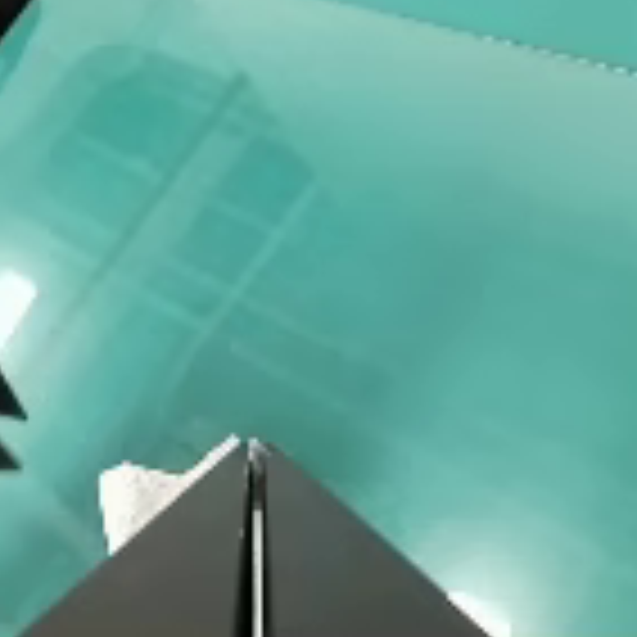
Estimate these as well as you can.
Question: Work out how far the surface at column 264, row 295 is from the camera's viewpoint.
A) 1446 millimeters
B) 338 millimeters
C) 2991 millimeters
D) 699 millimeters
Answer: D

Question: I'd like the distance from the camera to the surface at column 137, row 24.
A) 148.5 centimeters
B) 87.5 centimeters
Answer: B

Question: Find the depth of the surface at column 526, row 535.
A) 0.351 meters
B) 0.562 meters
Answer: B

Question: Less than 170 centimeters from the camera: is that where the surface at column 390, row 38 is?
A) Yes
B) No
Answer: A

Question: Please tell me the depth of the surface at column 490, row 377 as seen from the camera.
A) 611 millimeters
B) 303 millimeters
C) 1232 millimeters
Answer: A

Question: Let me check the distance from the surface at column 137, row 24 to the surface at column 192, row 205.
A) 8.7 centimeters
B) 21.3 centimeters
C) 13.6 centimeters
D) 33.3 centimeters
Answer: B

